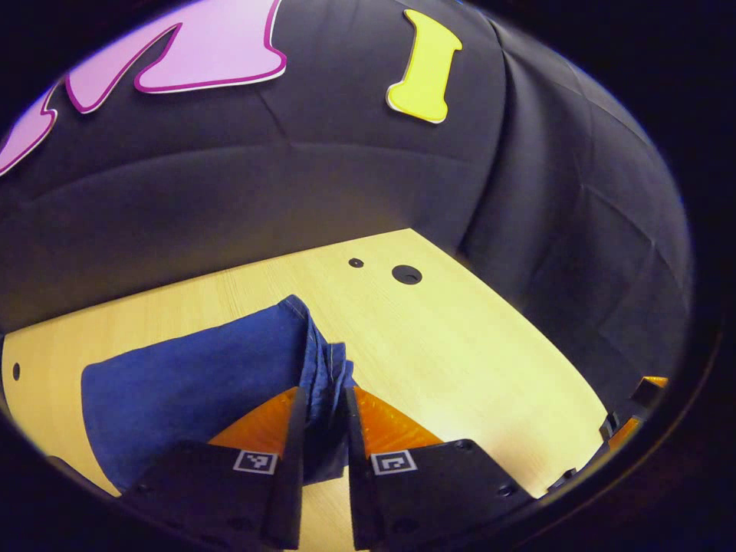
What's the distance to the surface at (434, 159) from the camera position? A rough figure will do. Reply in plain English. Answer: I'd estimate 419 mm.
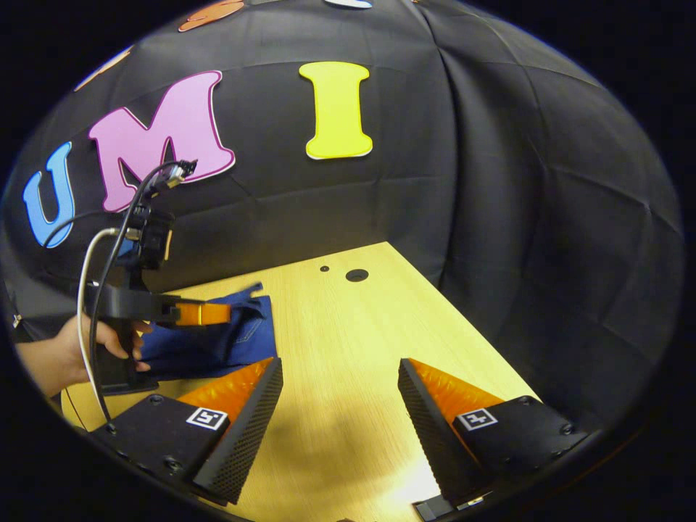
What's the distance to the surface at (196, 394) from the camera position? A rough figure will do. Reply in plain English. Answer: I'd estimate 77 mm.
